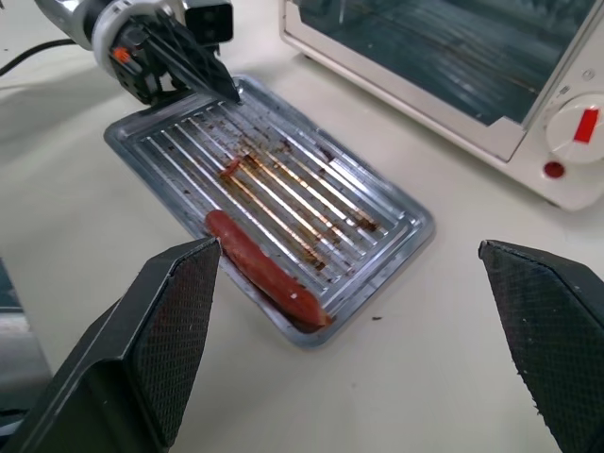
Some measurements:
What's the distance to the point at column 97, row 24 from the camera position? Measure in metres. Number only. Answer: 0.273
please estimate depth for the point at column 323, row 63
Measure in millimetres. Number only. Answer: 382
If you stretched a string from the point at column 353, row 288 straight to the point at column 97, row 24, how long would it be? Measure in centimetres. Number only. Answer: 26.7
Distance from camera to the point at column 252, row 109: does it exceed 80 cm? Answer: no
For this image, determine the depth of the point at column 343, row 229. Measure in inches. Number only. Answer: 10.6
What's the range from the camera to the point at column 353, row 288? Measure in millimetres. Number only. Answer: 240
